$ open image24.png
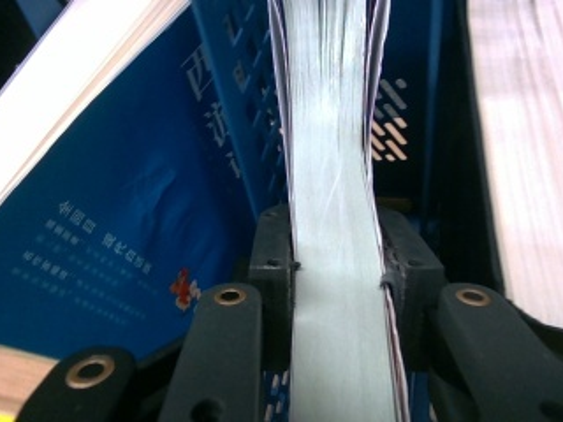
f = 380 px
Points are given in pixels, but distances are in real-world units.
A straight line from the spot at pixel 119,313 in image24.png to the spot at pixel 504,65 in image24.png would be 7 inches long.
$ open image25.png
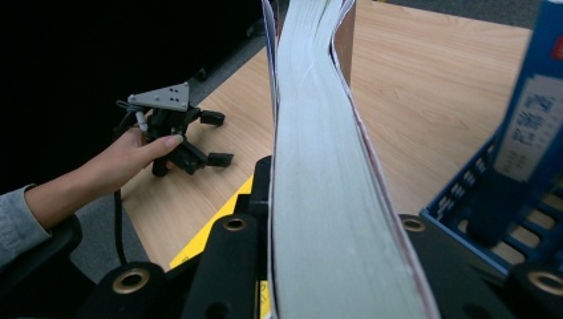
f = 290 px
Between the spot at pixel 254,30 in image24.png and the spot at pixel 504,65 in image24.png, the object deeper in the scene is the spot at pixel 254,30 in image24.png.
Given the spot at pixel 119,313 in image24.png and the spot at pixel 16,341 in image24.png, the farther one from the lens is the spot at pixel 119,313 in image24.png.
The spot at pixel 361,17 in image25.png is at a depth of 21 inches.
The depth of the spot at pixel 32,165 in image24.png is 5 inches.
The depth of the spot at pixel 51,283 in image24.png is 5 inches.
